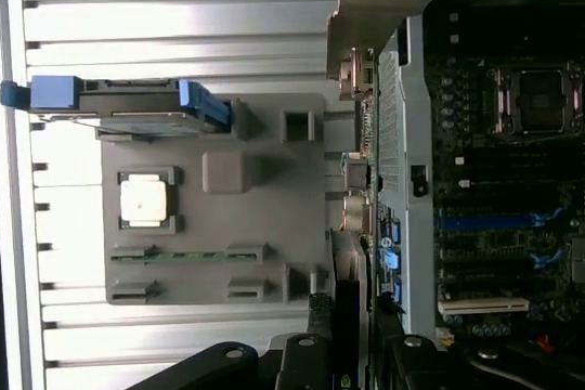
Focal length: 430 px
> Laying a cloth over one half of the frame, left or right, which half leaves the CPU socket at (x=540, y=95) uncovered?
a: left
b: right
a
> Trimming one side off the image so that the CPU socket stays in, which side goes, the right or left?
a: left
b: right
a
